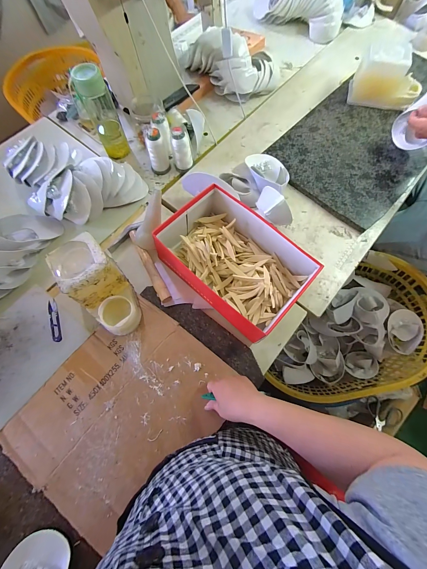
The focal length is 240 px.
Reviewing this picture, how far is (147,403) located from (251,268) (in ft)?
1.203

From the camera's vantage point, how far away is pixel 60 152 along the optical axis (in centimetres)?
66.8

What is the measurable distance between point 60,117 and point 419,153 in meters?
1.202

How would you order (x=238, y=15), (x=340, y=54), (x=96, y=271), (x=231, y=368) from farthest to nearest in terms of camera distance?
(x=238, y=15)
(x=340, y=54)
(x=231, y=368)
(x=96, y=271)

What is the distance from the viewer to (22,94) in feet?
4.063

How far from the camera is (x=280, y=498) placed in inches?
8.41

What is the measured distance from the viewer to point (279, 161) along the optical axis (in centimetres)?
71.6

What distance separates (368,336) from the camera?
851 mm

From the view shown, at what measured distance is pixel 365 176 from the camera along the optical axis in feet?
2.358

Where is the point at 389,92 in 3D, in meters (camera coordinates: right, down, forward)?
(0.530, -0.576, 0.749)

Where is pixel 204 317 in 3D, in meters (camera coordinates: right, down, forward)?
(-0.022, 0.080, 0.567)

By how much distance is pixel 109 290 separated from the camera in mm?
522

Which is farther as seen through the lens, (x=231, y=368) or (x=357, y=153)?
(x=357, y=153)

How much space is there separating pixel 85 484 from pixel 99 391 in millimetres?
163

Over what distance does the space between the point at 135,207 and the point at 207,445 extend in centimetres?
62.3

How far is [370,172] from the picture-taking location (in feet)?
2.373

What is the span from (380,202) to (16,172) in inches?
39.67

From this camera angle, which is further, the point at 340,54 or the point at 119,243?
the point at 340,54

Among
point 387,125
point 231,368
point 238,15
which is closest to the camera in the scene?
point 231,368

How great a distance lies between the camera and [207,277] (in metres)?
0.584

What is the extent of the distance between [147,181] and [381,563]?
84.2 cm

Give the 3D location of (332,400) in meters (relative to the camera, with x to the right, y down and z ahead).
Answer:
(0.381, 0.373, 0.769)
